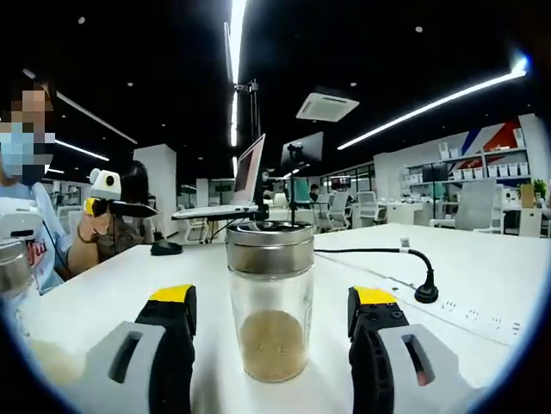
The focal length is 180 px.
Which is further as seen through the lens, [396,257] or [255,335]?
[396,257]

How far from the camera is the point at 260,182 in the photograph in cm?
60.4

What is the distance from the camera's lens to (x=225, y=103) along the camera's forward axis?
9.092ft

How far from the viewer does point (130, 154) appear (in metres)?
3.895

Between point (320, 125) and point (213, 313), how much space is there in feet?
13.798

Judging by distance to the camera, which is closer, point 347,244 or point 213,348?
point 213,348

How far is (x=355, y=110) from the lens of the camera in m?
2.965

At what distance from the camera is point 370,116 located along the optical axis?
3.101m

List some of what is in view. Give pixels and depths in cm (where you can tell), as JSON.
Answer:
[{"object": "white worktop", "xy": [482, 285]}, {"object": "laptop", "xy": [247, 179], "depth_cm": 65.5}, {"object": "black cable", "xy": [379, 250]}, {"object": "seasoning bottle", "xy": [270, 302], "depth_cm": 8.6}]

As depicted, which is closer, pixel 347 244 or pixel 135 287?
pixel 135 287

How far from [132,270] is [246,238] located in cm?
38.8

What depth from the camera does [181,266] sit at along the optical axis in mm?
364

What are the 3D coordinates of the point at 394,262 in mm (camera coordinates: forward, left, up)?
(308, -256, -119)

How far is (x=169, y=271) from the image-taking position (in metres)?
0.324

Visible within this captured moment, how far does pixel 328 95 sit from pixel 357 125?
1.622 meters

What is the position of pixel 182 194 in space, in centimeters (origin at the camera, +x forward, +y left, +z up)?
(500.8, 277.3, 36.0)

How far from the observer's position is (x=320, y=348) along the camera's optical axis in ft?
0.413

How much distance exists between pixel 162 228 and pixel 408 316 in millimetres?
4767
